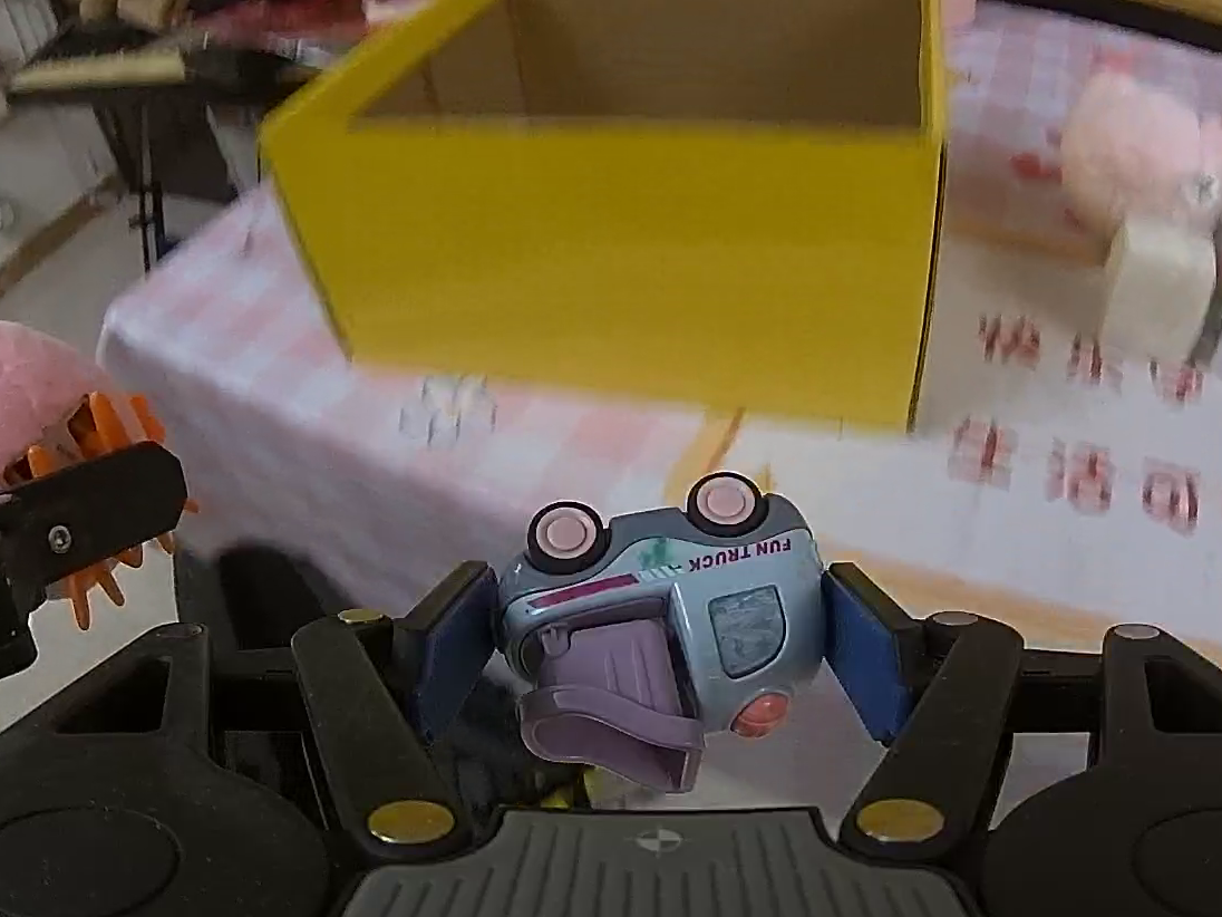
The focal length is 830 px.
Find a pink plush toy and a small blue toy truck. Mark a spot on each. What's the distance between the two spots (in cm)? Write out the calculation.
Pink plush toy: pixel (1147, 150), depth ≈ 27.8 cm
Small blue toy truck: pixel (673, 624), depth ≈ 11.9 cm
Gap across the image ≈ 23.0 cm
Depth gap = 27.8 − 11.9 = 15.9 cm
Total distance = √(gap across the image² + depth gap²) = √(23.0² + 15.9²) = 28.0 cm
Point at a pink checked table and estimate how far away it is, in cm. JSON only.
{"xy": [328, 412], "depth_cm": 33.2}
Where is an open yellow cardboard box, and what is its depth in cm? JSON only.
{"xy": [618, 244], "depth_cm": 26.7}
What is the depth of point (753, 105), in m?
0.454
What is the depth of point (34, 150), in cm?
193.7
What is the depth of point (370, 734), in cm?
6.9
